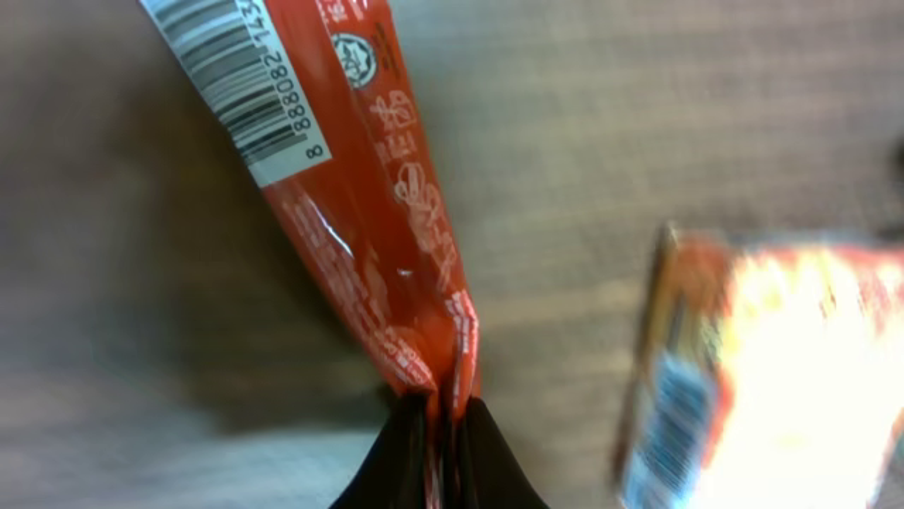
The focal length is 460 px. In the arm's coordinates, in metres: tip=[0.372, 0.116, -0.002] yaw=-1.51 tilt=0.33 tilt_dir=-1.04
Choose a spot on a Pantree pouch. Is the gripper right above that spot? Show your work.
Pantree pouch: at (767, 412)
Where the gripper would land: (440, 407)
Error right in the image ≈ 0.060 m
Error up in the image ≈ 0.005 m
Image right, in the arm's axes = (cos(yaw), sin(yaw)) = (cos(-1.51), sin(-1.51)) = (0.061, -0.998)
Image up, in the arm's axes = (-sin(yaw), cos(yaw)) = (0.998, 0.061)
Move = error right × image right + error up × image up = 0.060 × (0.061, -0.998) + 0.005 × (0.998, 0.061) = (0.009, -0.060) m
Goal = tip + move = (0.372, 0.116) + (0.009, -0.060) = (0.381, 0.056) m
Length of the move = √(0.009² + (-0.060)²) = 0.061 m
Lined up (within 0.02 m)? 0.061 ≥ 0.02, so no
